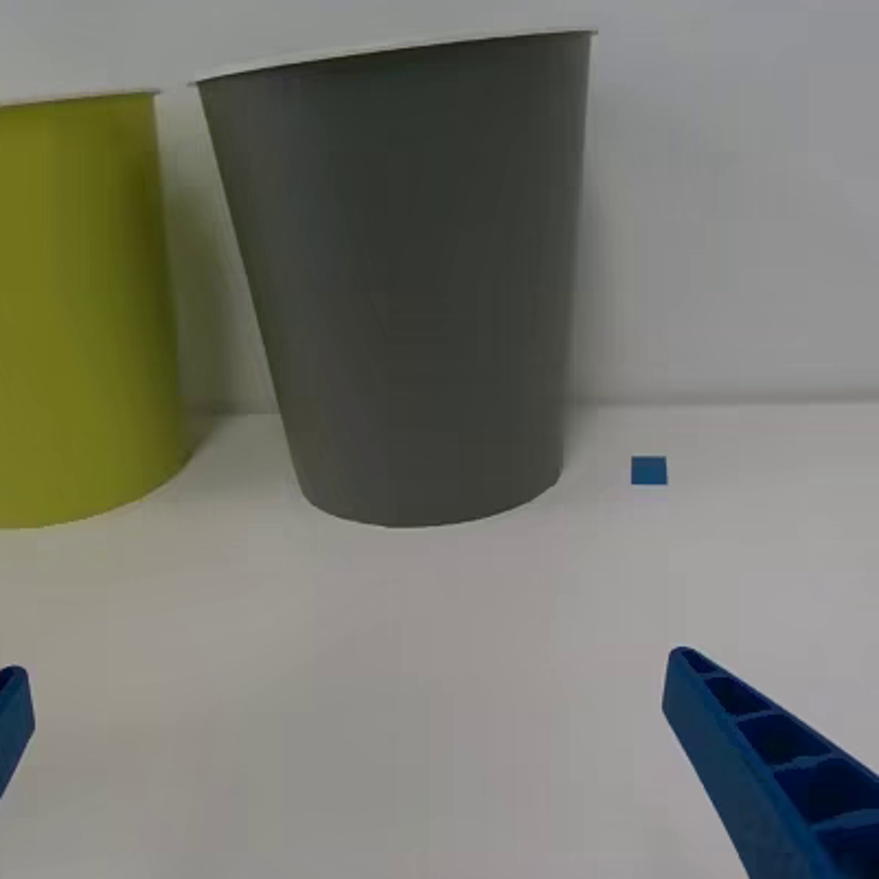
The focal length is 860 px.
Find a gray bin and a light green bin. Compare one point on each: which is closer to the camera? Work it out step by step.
Gray bin: pixel (408, 264), depth ≈ 39.1 cm
Light green bin: pixel (23, 303), depth ≈ 44.9 cm
Comparison: 39.1 < 44.9
Closer to the camera: gray bin
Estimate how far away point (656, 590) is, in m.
0.37
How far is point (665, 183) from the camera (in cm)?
52.5
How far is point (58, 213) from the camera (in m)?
0.44
